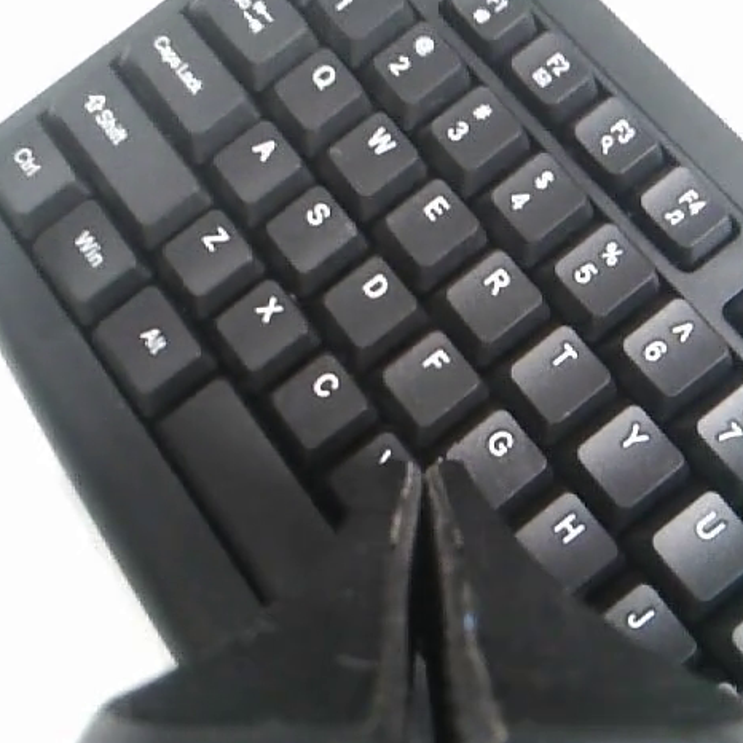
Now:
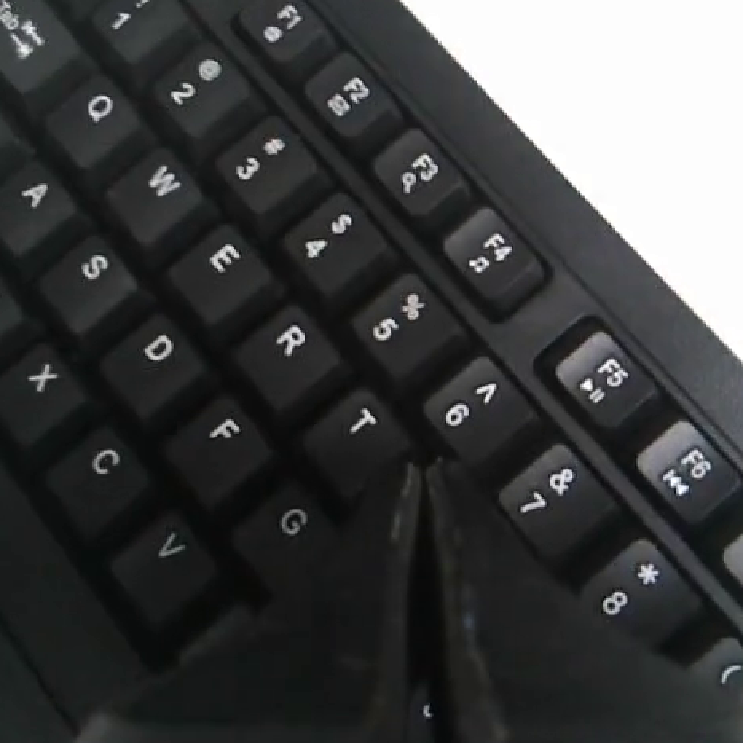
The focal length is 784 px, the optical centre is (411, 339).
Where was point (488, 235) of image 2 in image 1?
[683, 191]
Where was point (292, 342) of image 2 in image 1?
[498, 283]
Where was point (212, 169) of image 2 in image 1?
[426, 131]
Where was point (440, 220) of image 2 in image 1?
[637, 178]
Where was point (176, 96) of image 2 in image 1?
[393, 68]
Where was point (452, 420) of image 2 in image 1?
[650, 355]
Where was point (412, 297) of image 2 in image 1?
[611, 245]
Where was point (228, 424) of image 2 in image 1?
[439, 355]
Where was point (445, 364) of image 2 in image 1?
[642, 306]
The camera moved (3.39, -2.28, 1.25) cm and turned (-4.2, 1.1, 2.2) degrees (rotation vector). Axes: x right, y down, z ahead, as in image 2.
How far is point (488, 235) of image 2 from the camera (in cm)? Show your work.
In image 1: (683, 191)
Lens distortion: small
Corrected for the turn = (683, 191) rotated by (4.2, -1.1, -2.2) degrees = (664, 121)
Shift in x = 664 − 488 = 176 px
Pixels from centre = 664 − 411 = 253 px
Depth = (focal length × move right − pixels from centre × move ahead) / shift = (784 × 3.39 − 253 × 1.25) / 176 = (2657.76 − 316.25) / 176 = 2341.51 / 176 = 13.3 cm
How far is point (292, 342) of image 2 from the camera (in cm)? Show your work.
In image 1: (498, 283)
Lens distortion: small
Corrected for the turn = (498, 283) rotated by (4.2, -1.1, -2.2) degrees = (480, 222)
Shift in x = 480 − 292 = 188 px
Pixels from centre = 480 − 411 = 69 px
Depth = (focal length × move right − pixels from centre × move ahead) / shift = (784 × 3.39 − 69 × 1.25) / 188 = (2657.76 − 86.25) / 188 = 2571.51 / 188 = 13.7 cm
